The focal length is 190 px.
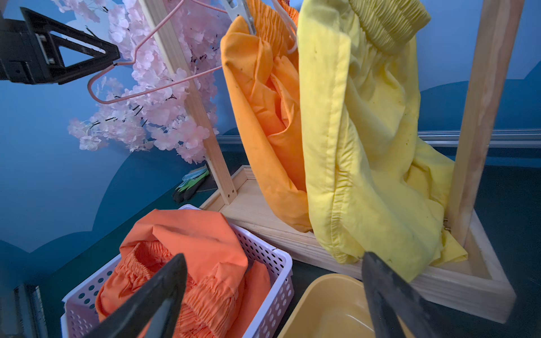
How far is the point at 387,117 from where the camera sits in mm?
263

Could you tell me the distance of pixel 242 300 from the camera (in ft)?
0.959

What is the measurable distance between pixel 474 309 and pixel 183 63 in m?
0.643

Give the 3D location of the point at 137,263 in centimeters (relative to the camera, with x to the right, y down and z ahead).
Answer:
(-22.4, 16.3, 31.6)

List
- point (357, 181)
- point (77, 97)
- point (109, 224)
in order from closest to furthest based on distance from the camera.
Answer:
point (357, 181)
point (77, 97)
point (109, 224)

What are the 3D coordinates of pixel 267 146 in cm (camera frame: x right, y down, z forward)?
(-0.3, -1.3, 19.9)

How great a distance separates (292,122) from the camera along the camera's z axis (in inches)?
7.80

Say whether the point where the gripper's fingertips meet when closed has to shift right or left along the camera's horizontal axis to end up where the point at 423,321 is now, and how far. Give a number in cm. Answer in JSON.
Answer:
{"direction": "right", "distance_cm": 4.9}

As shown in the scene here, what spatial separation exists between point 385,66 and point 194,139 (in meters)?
0.393

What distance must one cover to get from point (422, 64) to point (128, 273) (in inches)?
28.68

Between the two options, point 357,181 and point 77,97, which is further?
point 77,97

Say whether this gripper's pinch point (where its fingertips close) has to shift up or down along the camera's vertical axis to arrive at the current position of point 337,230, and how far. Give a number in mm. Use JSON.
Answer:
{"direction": "down", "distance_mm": 23}

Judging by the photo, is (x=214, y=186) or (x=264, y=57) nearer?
(x=264, y=57)

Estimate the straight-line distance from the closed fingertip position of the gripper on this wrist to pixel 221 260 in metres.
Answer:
0.234

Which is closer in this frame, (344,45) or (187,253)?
(344,45)

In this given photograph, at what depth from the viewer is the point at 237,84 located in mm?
175

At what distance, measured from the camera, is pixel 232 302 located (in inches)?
10.07

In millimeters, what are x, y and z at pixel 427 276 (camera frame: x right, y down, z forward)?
(213, 149, 258)

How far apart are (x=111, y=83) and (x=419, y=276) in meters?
0.896

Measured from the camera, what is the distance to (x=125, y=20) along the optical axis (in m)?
0.403

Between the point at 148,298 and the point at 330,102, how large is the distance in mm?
137

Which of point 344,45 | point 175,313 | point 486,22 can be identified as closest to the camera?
point 175,313

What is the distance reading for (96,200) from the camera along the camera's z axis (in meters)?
0.650

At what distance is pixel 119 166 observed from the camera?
69.3 centimetres

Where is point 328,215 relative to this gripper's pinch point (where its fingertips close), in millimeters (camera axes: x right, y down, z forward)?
(58, 2, 98)

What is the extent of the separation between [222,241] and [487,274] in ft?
1.206

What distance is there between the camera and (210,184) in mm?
747
